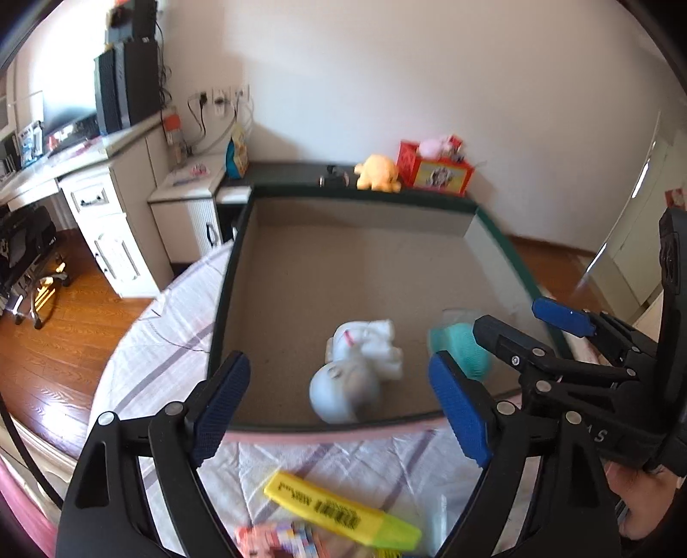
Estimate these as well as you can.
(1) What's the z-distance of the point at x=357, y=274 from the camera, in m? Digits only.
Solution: 0.25
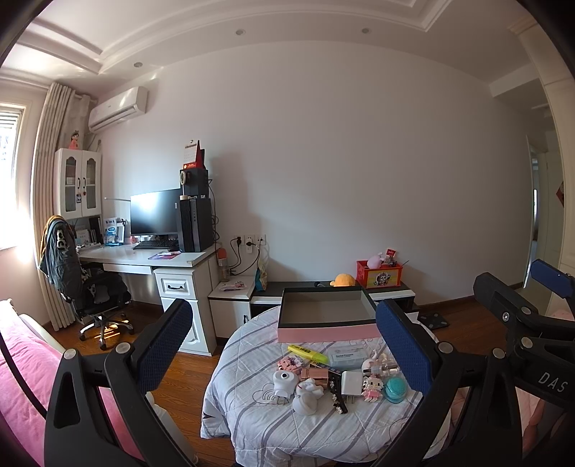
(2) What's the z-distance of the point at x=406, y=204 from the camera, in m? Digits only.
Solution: 1.65
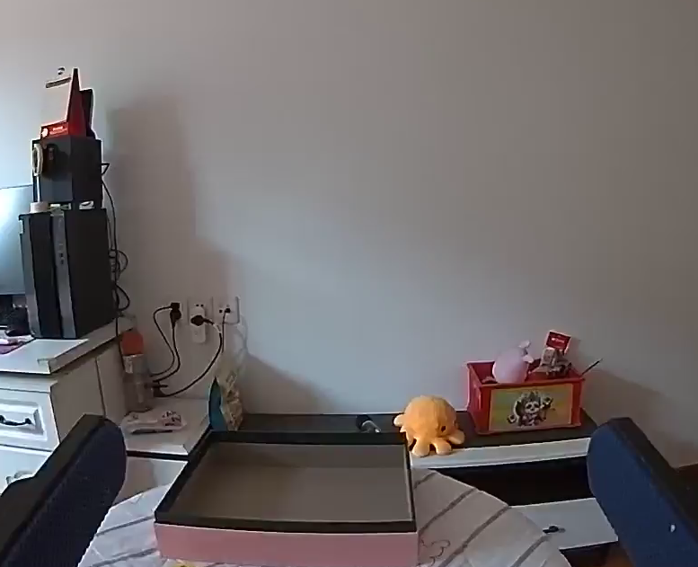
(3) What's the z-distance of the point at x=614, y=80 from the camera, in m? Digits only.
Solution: 1.64
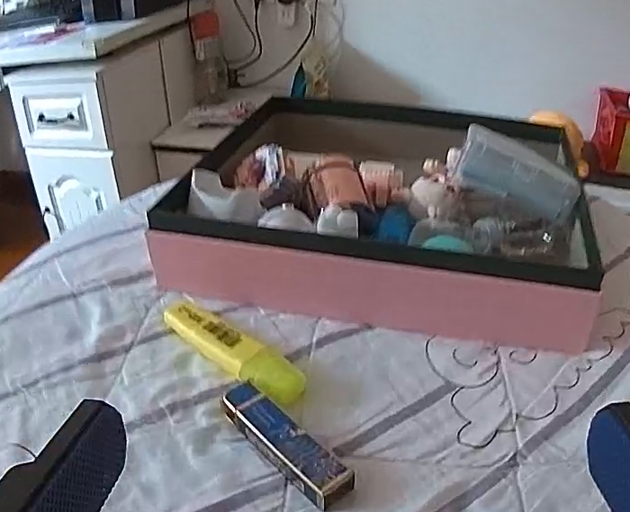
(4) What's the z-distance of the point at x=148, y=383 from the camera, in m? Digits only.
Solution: 0.30
